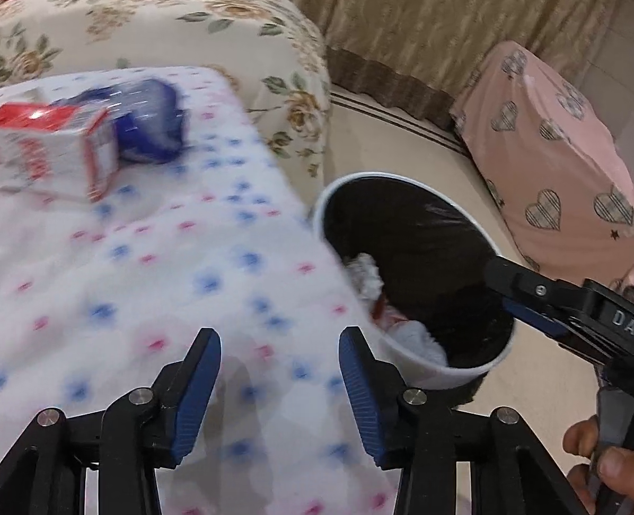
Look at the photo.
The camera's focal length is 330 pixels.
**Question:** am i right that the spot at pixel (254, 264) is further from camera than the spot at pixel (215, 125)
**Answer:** No

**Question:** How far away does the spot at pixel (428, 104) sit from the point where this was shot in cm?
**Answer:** 189.5 centimetres.

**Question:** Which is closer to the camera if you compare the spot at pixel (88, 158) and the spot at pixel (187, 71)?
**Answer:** The spot at pixel (88, 158) is nearer.

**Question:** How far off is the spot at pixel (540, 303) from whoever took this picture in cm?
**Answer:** 13.5 centimetres or so.

